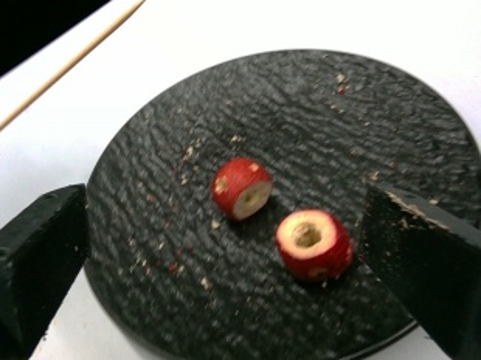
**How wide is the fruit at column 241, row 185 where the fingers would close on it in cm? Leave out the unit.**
2.8

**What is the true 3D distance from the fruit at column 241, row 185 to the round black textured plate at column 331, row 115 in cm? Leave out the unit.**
8.2

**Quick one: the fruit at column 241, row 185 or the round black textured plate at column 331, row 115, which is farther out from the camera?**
round black textured plate

